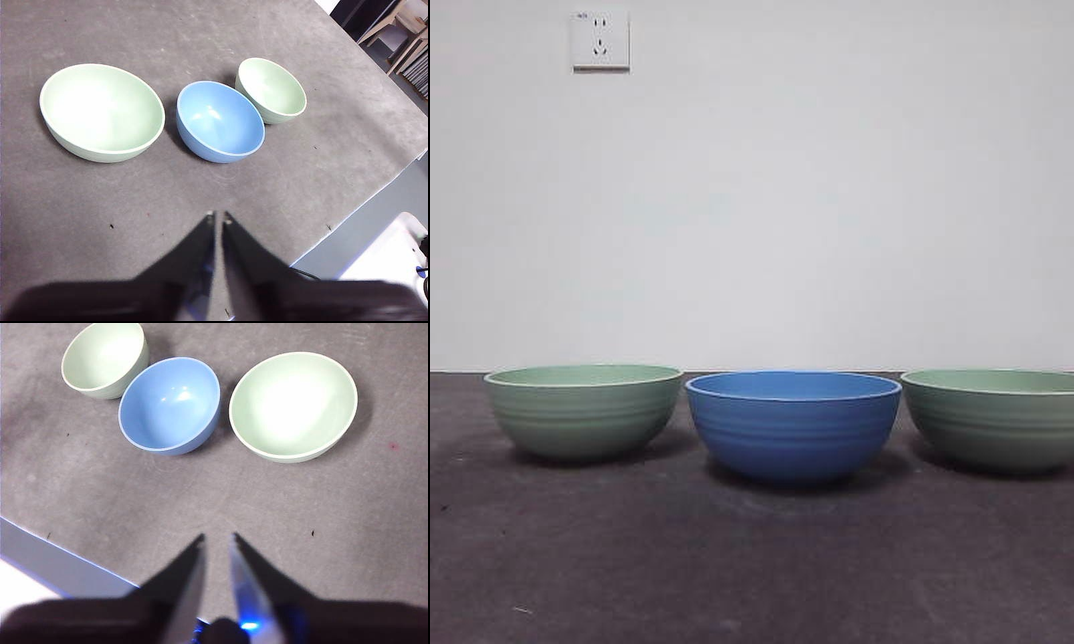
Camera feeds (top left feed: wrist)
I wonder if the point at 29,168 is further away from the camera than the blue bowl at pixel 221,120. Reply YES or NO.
NO
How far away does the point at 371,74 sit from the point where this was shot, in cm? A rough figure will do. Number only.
88
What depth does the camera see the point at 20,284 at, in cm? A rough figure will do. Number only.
28
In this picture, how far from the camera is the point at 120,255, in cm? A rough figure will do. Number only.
33
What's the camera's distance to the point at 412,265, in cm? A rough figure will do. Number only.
52
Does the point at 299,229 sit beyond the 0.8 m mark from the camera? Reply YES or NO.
NO
